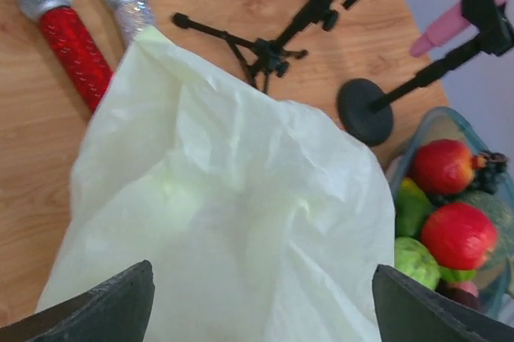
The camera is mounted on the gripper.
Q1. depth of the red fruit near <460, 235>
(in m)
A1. Approximately 0.434 m.

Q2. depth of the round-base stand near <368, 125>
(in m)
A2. Approximately 0.601 m.

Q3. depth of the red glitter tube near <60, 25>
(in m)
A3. Approximately 0.373 m.

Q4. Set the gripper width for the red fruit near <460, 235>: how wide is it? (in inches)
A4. My estimate is 3.1 in.

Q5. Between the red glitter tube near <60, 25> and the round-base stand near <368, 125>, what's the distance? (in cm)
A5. approx 42.0 cm

